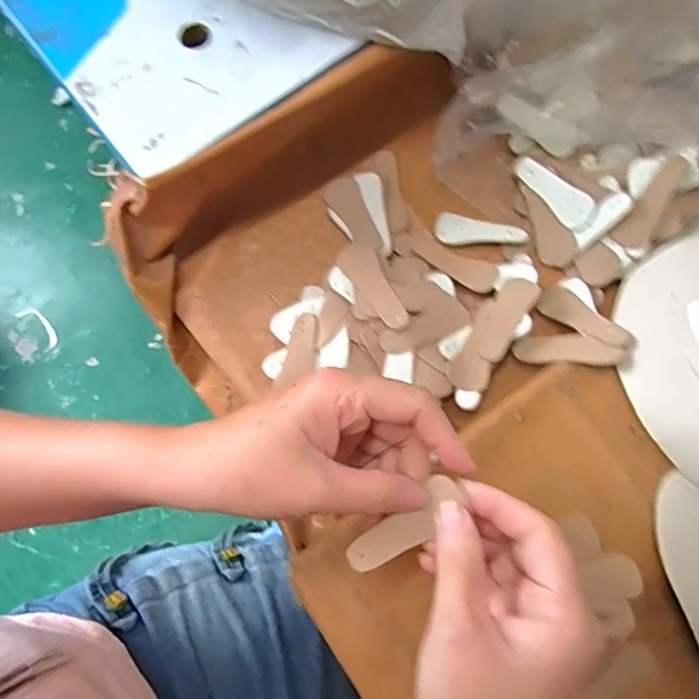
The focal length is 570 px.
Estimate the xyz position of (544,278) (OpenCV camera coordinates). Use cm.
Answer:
(13.2, -4.8, 38.6)

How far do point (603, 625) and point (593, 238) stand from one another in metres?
0.228

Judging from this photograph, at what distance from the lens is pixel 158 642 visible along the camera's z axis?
1.292 feet

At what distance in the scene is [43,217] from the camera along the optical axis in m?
1.184

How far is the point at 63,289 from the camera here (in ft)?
3.698

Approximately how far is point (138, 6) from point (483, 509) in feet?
1.145

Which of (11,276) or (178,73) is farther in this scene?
(11,276)

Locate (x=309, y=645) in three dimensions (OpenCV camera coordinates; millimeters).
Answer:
(-29, 215, 415)

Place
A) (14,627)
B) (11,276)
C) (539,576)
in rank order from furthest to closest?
(11,276) > (14,627) > (539,576)

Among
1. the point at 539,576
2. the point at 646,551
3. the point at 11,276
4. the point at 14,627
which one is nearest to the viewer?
the point at 539,576

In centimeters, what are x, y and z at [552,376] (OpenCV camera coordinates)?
(12.3, 1.7, 34.7)

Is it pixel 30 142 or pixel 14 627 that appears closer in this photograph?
pixel 14 627

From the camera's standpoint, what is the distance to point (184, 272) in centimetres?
37.7

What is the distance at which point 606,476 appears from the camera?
1.081 feet

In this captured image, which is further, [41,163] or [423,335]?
[41,163]

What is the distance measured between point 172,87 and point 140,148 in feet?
0.143

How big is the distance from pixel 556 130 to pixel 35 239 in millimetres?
1115

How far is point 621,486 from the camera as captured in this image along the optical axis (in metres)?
0.326

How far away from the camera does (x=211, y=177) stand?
0.332 m

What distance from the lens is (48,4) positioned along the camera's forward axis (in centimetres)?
34.8

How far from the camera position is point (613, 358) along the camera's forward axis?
339 mm

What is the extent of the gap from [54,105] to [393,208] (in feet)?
3.786
